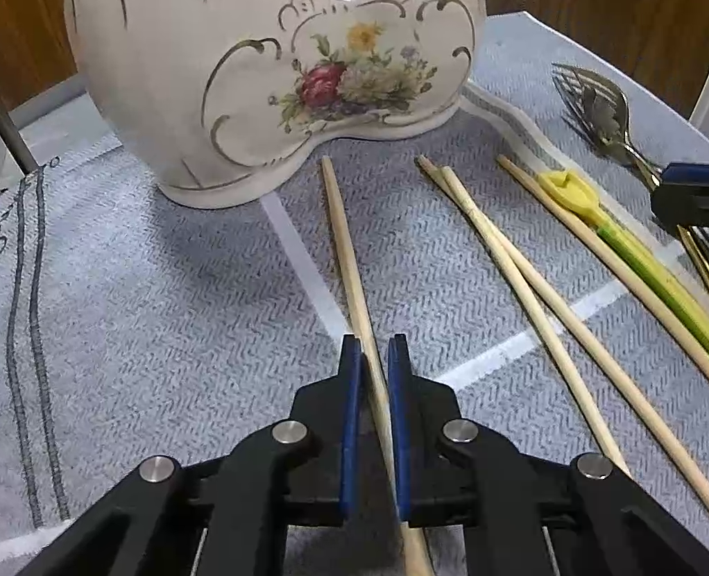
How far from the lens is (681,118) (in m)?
0.193

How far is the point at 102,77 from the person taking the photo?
0.107 meters

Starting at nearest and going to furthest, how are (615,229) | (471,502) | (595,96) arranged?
(471,502), (615,229), (595,96)

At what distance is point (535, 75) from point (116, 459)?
279 mm

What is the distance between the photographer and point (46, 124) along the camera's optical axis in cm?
117.3

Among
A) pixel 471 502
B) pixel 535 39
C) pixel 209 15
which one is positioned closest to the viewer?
pixel 471 502

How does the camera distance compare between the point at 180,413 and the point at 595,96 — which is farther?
the point at 595,96

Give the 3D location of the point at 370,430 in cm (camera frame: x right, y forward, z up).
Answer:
(0.4, 12.0, -4.2)

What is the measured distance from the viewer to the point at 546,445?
0.112 meters

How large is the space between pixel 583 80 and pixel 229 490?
0.229m

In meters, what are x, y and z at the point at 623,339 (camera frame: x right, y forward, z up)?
(0.093, 0.127, -0.020)

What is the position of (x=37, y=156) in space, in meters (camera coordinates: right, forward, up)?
(-1.057, 1.072, 0.400)

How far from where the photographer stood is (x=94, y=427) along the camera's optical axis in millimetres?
122

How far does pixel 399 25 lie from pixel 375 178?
65mm

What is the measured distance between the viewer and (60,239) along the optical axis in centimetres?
16.8

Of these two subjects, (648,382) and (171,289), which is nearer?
(648,382)

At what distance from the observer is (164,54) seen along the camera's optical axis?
10.2 cm

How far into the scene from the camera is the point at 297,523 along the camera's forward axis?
0.069 metres

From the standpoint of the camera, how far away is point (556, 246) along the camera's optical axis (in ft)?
0.493

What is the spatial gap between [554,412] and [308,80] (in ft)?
0.455

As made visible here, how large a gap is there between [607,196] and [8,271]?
0.285 metres

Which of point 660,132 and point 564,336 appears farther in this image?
point 660,132

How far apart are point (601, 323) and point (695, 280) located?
5.6cm
